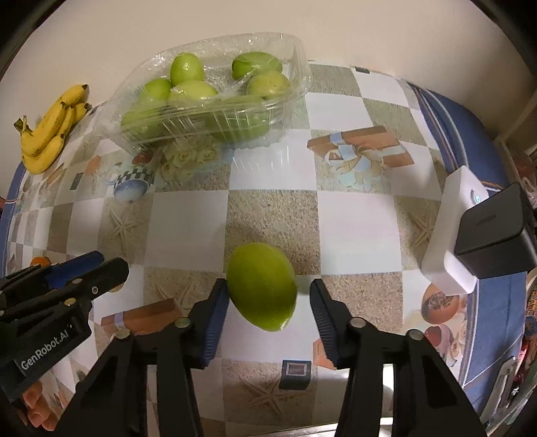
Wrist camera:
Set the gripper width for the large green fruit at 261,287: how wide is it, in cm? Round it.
4
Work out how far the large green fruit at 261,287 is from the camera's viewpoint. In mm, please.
100
